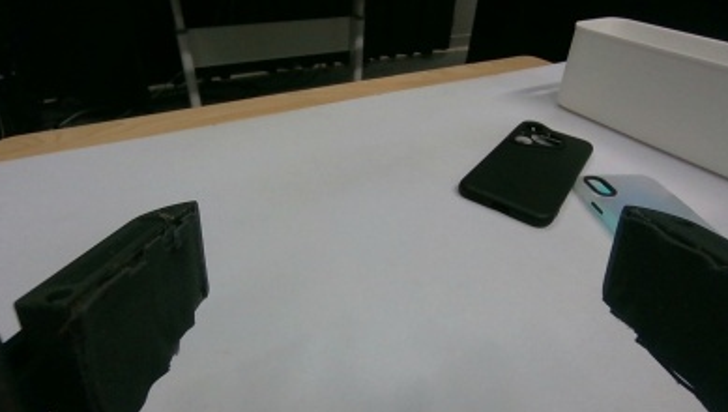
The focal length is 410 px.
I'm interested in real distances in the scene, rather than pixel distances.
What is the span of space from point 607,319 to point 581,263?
0.156 ft

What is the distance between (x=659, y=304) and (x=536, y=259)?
212 mm

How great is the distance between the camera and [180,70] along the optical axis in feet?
5.607

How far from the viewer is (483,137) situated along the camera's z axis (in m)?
0.420

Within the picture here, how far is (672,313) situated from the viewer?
7.2 cm

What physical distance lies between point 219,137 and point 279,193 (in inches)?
4.48

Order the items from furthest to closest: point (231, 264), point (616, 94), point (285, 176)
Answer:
1. point (616, 94)
2. point (285, 176)
3. point (231, 264)

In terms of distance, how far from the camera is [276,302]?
9.22 inches

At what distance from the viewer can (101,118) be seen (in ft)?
5.360

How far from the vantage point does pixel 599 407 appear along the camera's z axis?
195 millimetres

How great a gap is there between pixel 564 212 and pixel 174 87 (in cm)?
184.5

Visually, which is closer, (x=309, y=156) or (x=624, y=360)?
(x=624, y=360)

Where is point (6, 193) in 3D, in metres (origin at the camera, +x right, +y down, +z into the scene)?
(-0.262, -0.009, 0.297)

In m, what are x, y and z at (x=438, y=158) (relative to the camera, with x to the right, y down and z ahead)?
(0.070, -0.045, 0.379)

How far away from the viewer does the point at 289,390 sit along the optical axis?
0.193 metres

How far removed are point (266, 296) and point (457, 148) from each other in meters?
0.244

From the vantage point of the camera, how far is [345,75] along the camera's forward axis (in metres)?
2.220

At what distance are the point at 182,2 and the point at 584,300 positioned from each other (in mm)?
1761

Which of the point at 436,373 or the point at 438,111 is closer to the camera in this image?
the point at 436,373

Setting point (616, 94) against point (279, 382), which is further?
point (616, 94)

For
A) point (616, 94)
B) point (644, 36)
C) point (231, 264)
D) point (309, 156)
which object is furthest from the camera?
point (644, 36)

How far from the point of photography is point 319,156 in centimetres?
37.1

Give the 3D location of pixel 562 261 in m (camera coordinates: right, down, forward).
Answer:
(0.136, 0.038, 0.276)
